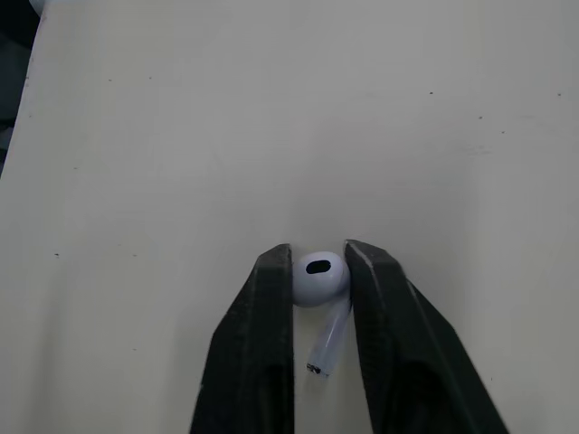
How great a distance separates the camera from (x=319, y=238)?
10.8 cm

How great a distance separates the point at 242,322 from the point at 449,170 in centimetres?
7.6

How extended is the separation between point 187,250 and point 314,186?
0.044 m

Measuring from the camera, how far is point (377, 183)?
0.352 feet

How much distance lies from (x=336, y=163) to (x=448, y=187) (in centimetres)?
3.4

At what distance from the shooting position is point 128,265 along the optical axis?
11.2 centimetres

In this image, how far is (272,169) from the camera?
11.1cm

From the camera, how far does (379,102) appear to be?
4.28 inches

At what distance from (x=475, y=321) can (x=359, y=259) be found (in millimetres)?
45

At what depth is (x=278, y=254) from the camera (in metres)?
0.088

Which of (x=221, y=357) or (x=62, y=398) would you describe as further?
(x=62, y=398)

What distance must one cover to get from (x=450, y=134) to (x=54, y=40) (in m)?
0.141

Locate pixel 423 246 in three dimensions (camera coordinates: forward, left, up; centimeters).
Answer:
(10.4, -3.9, -0.8)

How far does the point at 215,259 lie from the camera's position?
4.32 inches

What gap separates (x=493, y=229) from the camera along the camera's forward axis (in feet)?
0.337

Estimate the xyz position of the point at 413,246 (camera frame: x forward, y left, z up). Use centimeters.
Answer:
(10.5, -3.6, -0.8)

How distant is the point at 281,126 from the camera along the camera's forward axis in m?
0.111

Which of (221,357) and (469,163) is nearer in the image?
(221,357)

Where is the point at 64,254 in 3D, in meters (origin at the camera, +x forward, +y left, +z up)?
(0.115, 0.074, -0.012)
